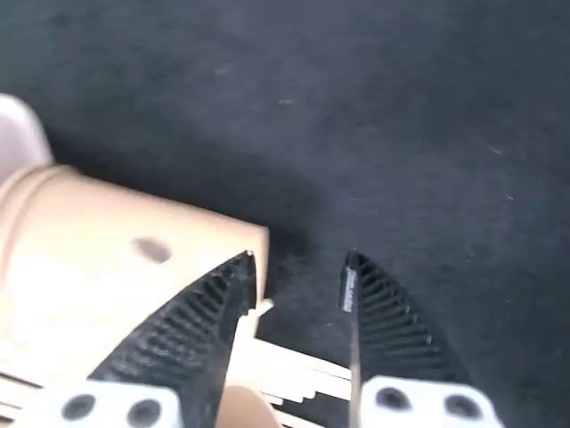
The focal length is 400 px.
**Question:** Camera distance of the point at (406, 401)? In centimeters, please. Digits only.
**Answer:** 7.6

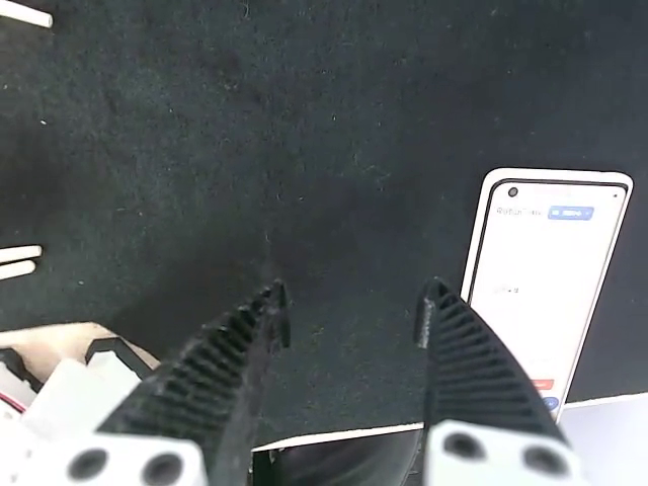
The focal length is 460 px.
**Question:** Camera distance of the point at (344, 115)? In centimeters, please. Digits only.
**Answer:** 21.5

